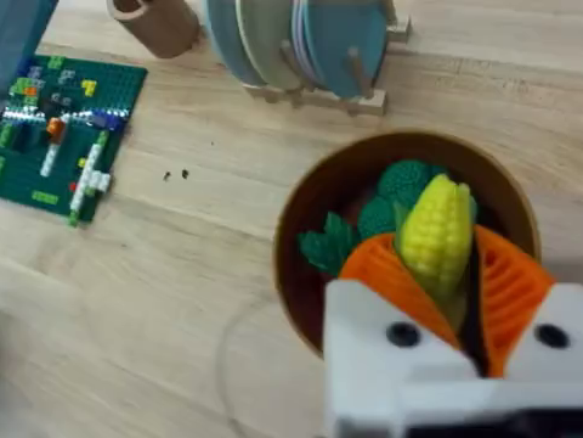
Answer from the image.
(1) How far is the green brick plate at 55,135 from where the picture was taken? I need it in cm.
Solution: 46 cm
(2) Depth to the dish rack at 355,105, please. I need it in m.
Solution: 0.36 m
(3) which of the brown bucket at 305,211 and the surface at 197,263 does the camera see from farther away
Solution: The surface at 197,263
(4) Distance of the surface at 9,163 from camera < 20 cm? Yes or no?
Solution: No
